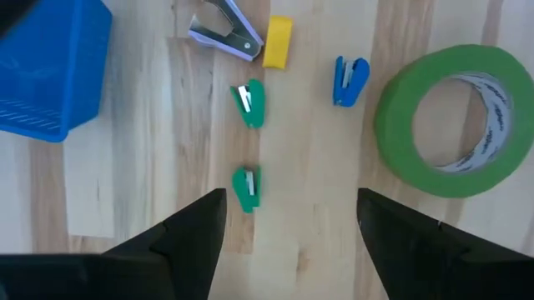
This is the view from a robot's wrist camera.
### If a tool must reach the purple-and-silver stapler remover at (244, 43) from the side facing the green tape roll at (455, 121), is that right or left, from the camera's view? Return JSON.
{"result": "right"}

### To put a marker next to the purple-and-silver stapler remover at (244, 43) on the side nearest the green tape roll at (455, 121), should it go on the right or left of the purple-and-silver stapler remover at (244, 43) in the photo? Return JSON.
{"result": "right"}

